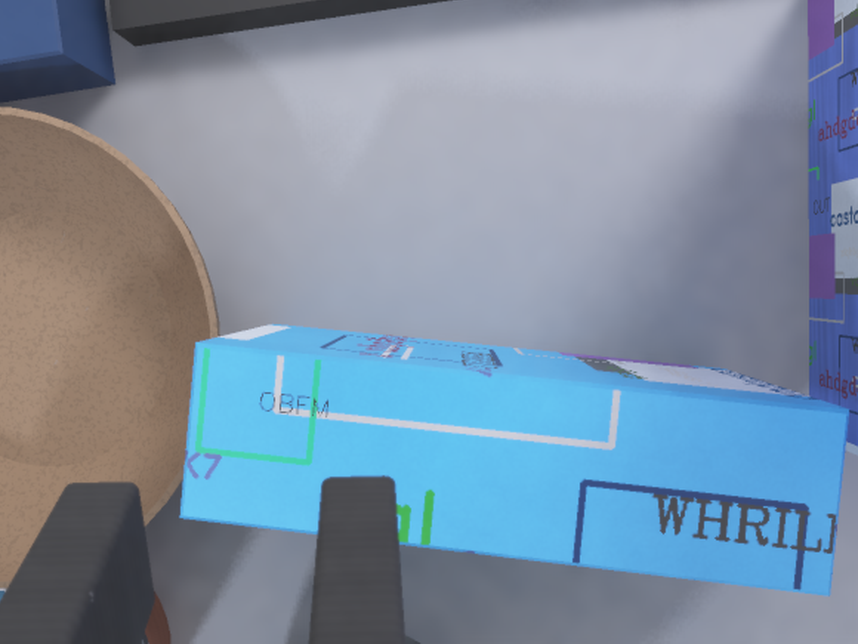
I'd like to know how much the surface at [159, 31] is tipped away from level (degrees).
90 degrees.
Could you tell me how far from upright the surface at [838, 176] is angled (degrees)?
0 degrees.
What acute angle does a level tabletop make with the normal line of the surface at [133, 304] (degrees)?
90 degrees.
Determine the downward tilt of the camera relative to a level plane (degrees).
87 degrees.
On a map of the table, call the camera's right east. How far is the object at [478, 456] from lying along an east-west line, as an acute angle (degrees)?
5 degrees.
